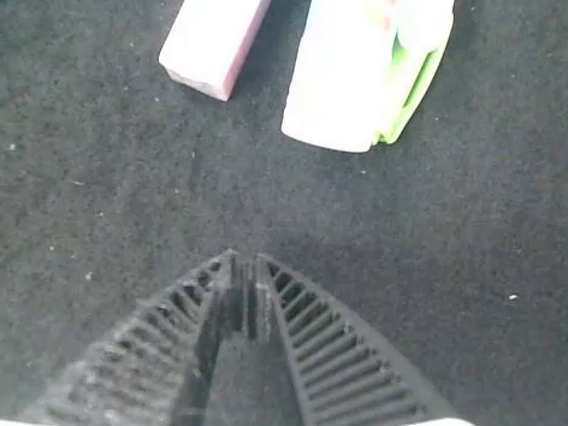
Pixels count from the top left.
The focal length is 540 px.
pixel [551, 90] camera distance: 146 millimeters
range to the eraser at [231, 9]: 137 millimeters
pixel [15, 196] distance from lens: 148 millimeters
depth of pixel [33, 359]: 146 millimeters
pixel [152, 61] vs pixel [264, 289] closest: Pixel [264, 289]
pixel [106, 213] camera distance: 148 millimeters
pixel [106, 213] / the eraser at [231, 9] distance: 63 millimeters
